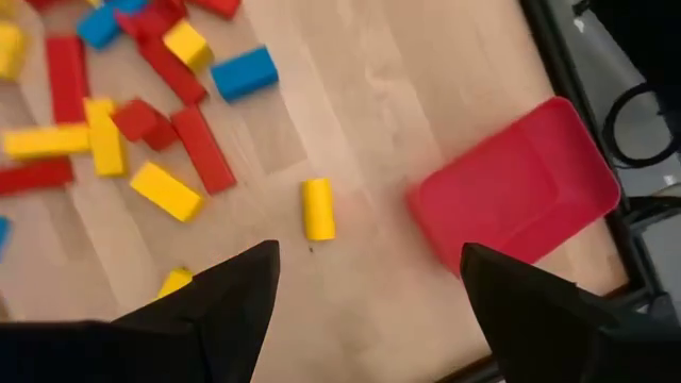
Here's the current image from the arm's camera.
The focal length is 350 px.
Which direction, left or right, aligns the end effector with the blue block at <245, 73>?
Options: left | right
left
Which direction, left or right, aligns the end effector with the long yellow block at <62, 139>?
Options: left | right
left
Which direction, left or right, aligns the end effector with the red block at <193, 129>?
Options: right | left
left
Which direction, left or right, aligns the end effector with the red tray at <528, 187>?
Options: right | left
right
